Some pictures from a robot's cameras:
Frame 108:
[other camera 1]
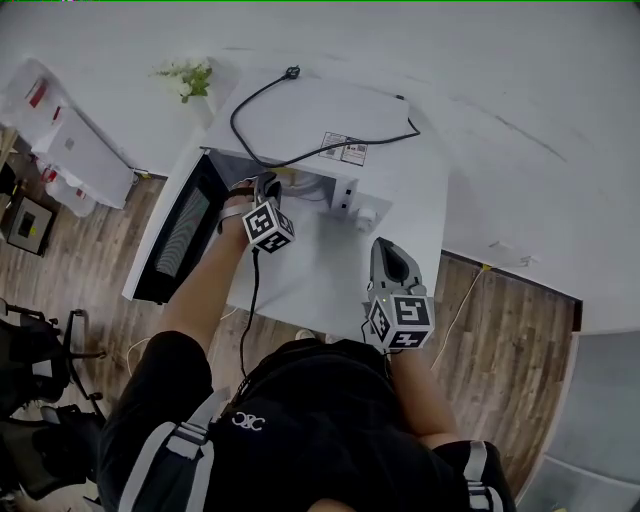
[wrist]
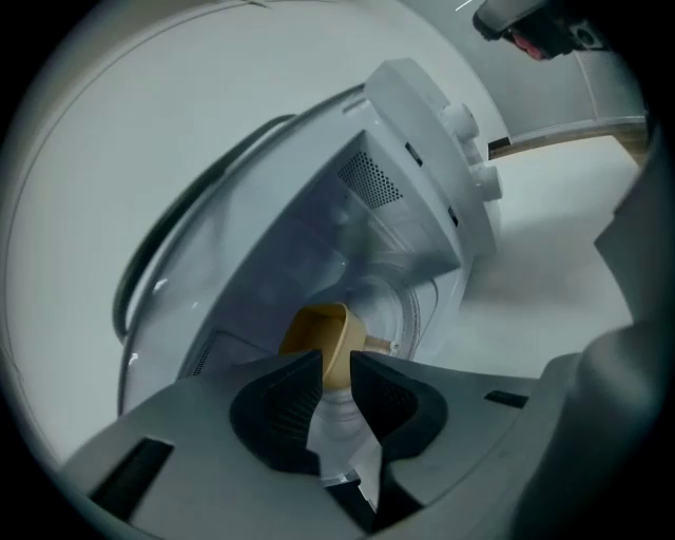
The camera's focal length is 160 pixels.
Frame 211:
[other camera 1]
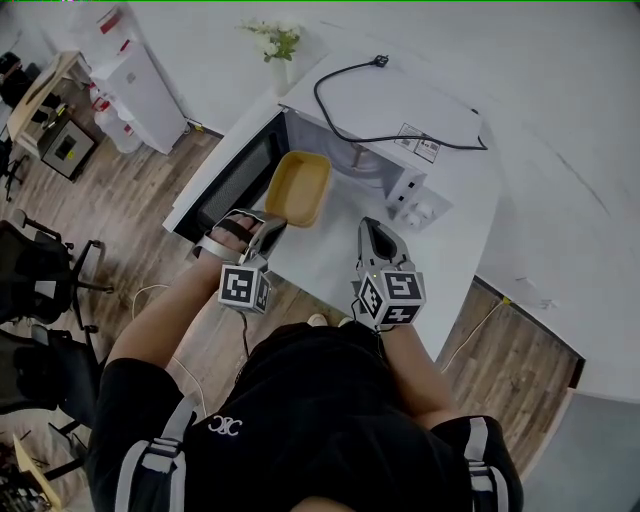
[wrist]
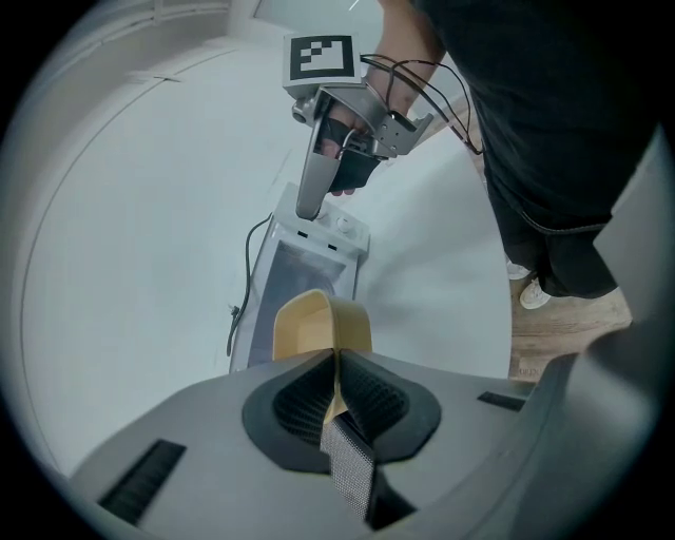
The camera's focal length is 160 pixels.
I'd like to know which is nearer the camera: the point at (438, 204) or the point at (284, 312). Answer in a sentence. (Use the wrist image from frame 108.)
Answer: In the comparison between the point at (438, 204) and the point at (284, 312), the closer to the camera is the point at (438, 204).
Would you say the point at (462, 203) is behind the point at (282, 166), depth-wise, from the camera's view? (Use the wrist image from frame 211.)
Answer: Nope
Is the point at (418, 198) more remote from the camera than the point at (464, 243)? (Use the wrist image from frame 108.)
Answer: Nope
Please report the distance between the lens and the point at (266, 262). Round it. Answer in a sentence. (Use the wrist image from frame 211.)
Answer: Relative to the camera, the point at (266, 262) sits at a depth of 0.30 meters.
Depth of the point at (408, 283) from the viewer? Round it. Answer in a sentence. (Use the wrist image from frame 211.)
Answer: The camera is separated from the point at (408, 283) by 0.30 meters.
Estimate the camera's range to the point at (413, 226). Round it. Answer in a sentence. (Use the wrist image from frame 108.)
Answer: The camera depth at the point at (413, 226) is 0.16 meters.
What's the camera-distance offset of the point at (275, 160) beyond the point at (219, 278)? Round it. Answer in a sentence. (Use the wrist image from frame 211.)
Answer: From the viewpoint, the point at (275, 160) is farther than the point at (219, 278) by approximately 0.18 meters.
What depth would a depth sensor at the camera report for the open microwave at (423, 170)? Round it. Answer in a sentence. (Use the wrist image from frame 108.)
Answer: Along the camera's viewing axis, the open microwave at (423, 170) is 0.12 meters out.
